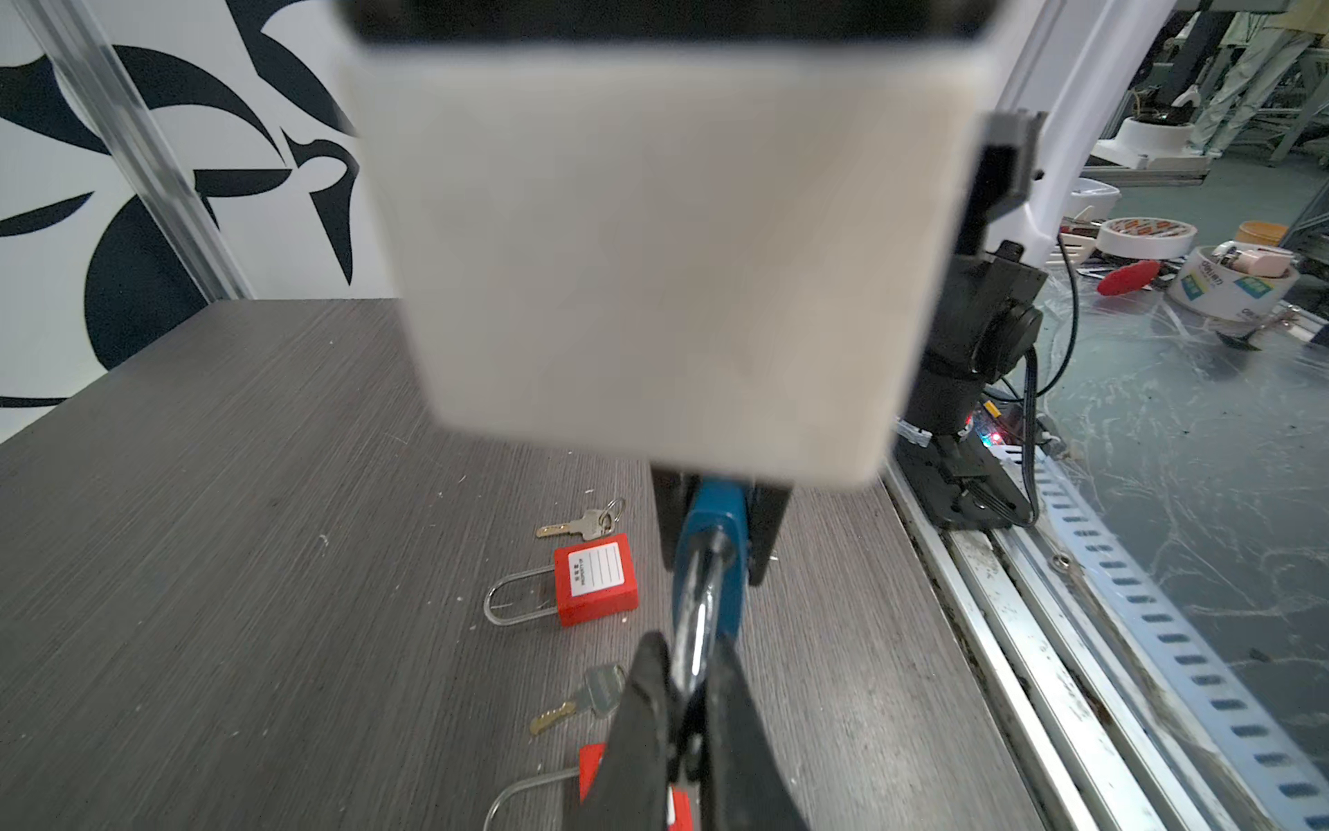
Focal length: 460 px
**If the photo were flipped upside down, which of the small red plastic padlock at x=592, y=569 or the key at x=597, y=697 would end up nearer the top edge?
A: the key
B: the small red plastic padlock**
A: the key

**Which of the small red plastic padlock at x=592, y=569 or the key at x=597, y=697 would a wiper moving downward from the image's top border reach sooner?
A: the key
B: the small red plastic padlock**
B: the small red plastic padlock

